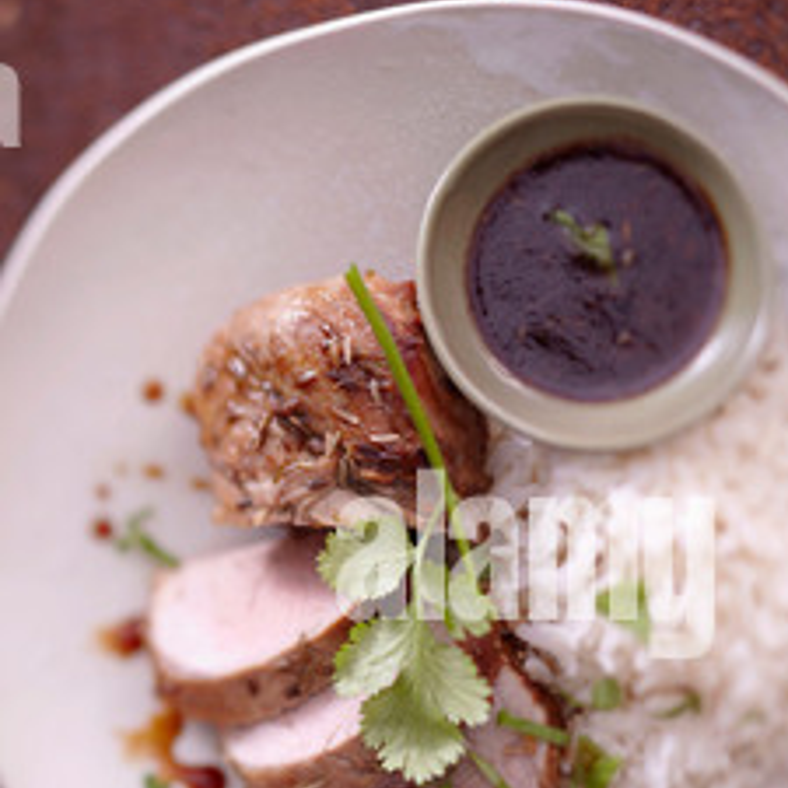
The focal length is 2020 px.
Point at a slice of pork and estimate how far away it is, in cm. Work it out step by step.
Position in the image: (323, 408)
Edges: (190, 404), (481, 415)
Apparent size = √((481 − 190)² + (415 − 404)²) = 291 px
True size ≈ 7.0 cm
Distance from the camera = focal length × true size ÷ apparent size = 2020 × 7.0 ÷ 291 = 48.6 cm
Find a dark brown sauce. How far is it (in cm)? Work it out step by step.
Position in the image: (593, 295)
Edges: (485, 334), (716, 211)
Apparent size = √((716 − 485)² + (334 − 211)²) = 262 px
True size ≈ 6.0 cm
Distance from the camera = focal length × true size ÷ apparent size = 2020 × 6.0 ÷ 262 = 46.3 cm
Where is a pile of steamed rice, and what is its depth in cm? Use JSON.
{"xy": [761, 607], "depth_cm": 51.7}
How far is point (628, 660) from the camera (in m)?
0.509
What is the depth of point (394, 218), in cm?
46.2
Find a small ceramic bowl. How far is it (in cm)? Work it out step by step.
Position in the image: (467, 334)
Edges: (457, 155), (723, 401)
Apparent size = √((723 − 457)² + (401 − 155)²) = 362 px
True size ≈ 8.4 cm
Distance from the camera = focal length × true size ÷ apparent size = 2020 × 8.4 ÷ 362 = 46.9 cm
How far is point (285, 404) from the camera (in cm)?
48.6
